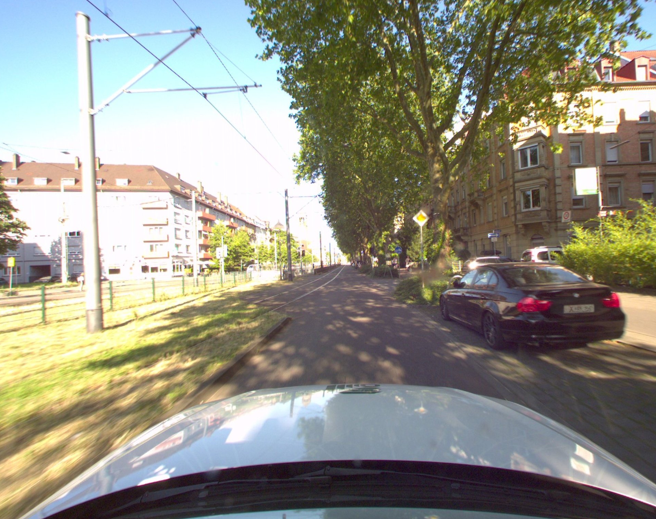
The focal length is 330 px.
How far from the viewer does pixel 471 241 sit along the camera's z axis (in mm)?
39962

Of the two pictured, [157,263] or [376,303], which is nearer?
[376,303]

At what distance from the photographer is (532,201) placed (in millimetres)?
26950

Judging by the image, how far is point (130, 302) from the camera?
13.5 m

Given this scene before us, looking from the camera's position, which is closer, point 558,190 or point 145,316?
point 145,316

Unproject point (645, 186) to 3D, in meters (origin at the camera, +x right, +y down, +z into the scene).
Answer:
(26.77, -6.06, 26.25)

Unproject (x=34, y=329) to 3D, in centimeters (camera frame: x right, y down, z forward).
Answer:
(-799, 188, 966)

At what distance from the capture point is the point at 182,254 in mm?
64624

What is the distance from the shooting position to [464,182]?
628 inches

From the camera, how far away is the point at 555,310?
4512 mm

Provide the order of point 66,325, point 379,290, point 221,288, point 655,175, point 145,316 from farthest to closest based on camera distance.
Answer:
1. point 655,175
2. point 221,288
3. point 379,290
4. point 145,316
5. point 66,325

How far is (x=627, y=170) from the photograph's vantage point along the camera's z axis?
26162 millimetres

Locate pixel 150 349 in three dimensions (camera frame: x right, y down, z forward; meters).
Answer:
(-3.27, 1.66, 6.42)

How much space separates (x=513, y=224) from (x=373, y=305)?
2371 cm

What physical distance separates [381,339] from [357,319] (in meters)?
2.40

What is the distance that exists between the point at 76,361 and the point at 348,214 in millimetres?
37843

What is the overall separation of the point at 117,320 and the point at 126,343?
3905 millimetres

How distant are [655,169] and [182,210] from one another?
67.5 metres

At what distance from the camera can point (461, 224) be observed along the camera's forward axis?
42754 millimetres

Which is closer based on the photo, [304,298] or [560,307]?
[560,307]

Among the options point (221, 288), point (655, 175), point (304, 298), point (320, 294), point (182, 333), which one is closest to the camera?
point (182, 333)

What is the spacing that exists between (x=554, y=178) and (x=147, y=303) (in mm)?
30543

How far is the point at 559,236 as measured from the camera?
26.3 metres
